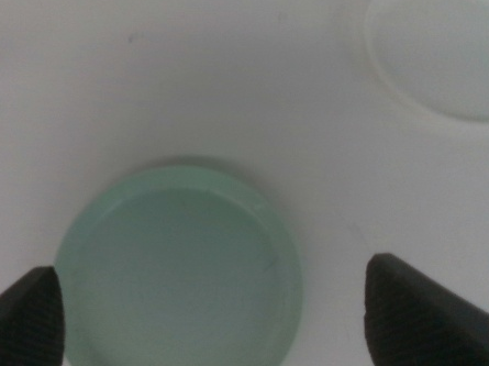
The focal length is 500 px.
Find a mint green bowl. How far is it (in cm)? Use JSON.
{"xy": [178, 266], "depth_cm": 38.3}
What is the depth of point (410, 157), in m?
0.43
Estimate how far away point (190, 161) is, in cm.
42.7
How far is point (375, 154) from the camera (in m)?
0.43
